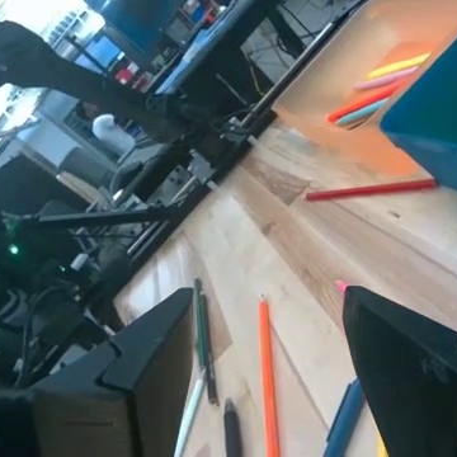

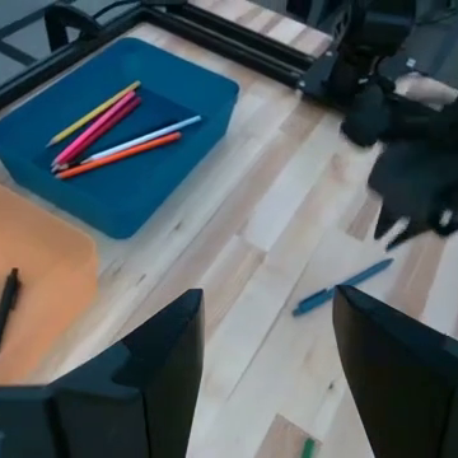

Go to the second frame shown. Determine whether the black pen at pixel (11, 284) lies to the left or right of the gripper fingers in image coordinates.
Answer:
left
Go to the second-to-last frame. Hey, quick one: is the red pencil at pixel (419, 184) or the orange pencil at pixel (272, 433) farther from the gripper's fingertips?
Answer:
red pencil
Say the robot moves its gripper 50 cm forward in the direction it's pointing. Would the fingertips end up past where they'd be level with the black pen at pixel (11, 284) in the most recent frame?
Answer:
Yes.
